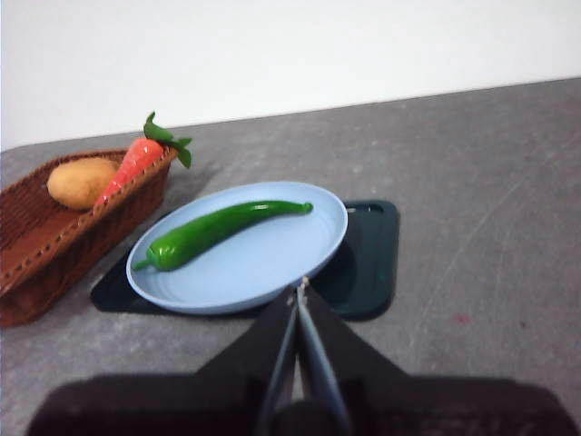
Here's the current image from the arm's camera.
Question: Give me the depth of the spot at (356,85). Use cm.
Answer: 69.9

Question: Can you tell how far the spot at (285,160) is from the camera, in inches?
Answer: 22.4

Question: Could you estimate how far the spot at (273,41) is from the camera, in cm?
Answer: 68.5

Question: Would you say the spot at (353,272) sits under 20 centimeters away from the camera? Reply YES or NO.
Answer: NO

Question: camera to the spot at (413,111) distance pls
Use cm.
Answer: 63.8

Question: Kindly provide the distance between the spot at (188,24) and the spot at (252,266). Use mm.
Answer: 521

